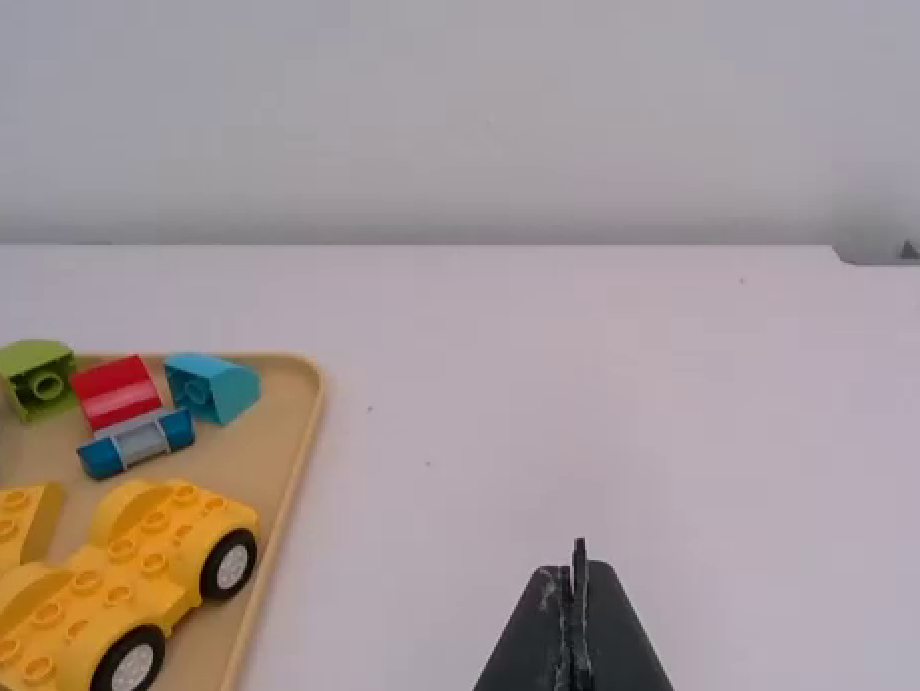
Rotating the image by a half turn, which half holds the yellow block at (1, 529), left or right?
right
Rotate the picture 90 degrees clockwise. Does the yellow block at (1, 529) end up above or below the teal block at (217, 388)?
above
Of the two upright gridlines in a rule-of-thirds overlay, which one, left or right, is more distant from the teal block at (217, 388)?
right
